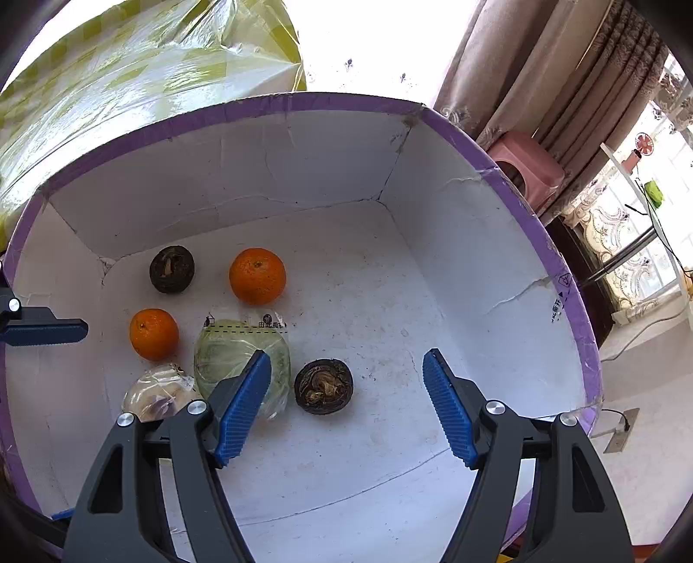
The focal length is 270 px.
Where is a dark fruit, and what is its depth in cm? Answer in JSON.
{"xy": [324, 386], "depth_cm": 15.5}
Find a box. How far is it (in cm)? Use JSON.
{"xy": [476, 242], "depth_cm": 17.3}
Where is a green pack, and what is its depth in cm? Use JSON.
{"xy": [230, 359], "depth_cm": 13.2}
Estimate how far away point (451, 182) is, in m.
0.175
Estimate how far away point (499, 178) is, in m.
0.143
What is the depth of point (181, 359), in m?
0.161
